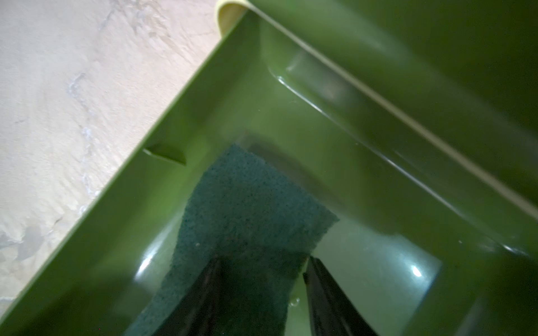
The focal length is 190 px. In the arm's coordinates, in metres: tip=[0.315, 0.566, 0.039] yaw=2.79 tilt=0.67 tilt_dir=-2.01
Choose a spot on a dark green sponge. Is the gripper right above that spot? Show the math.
Dark green sponge: pixel (255, 221)
Spot straight below the gripper: (266, 272)
Gap right in the image ≈ -0.006 m
Gap up in the image ≈ 0.025 m
Image right, in the arm's axes = (cos(yaw), sin(yaw)) = (cos(2.79), sin(2.79)) = (-0.939, 0.344)
Image up, in the arm's axes = (-sin(yaw), cos(yaw)) = (-0.344, -0.939)
Move = gap right · image right + gap up · image up = -0.006 · (-0.939, 0.344) + 0.025 · (-0.344, -0.939) = (-0.003, -0.026) m
Goal = tip + move = (0.315, 0.566) + (-0.003, -0.026) = (0.312, 0.540) m
Length of the move = √((-0.003)² + (-0.026)²) = 0.026 m
Lined up (within 0.02 m)? 0.026 ≥ 0.02, so no
